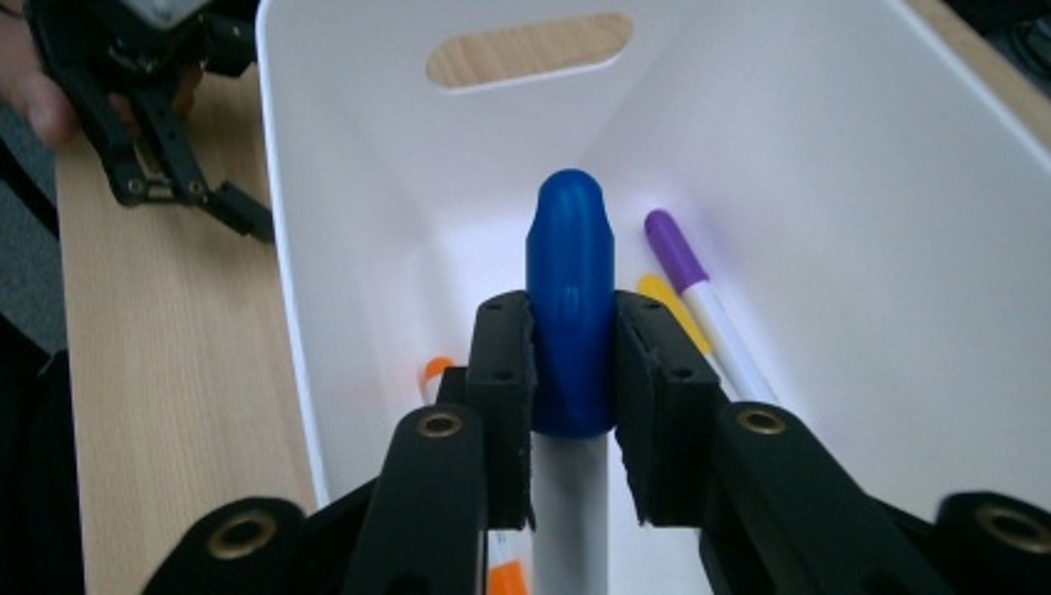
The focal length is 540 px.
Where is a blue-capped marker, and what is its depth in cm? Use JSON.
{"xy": [571, 234], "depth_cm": 9.8}
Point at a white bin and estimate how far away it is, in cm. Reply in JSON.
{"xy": [789, 120], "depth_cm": 20.6}
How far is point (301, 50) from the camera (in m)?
0.16
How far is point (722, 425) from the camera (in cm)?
6.8
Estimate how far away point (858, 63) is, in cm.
17.2
